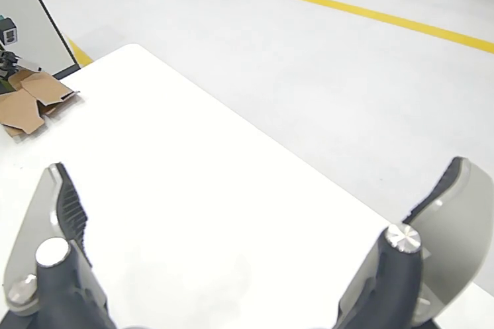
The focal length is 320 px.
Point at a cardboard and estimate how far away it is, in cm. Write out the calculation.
Pixel: (20, 109)
Edges: (1, 123), (53, 77)
Span in pixels = √((53 − 1)² + (123 − 77)²) = 69 px
Actual span ≈ 14.0 cm
Depth = focal length × actual span / span in pixels = 320 × 14.0 / 69 = 64.9 cm
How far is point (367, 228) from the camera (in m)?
0.37
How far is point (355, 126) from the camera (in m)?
1.29
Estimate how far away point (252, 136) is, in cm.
50.5
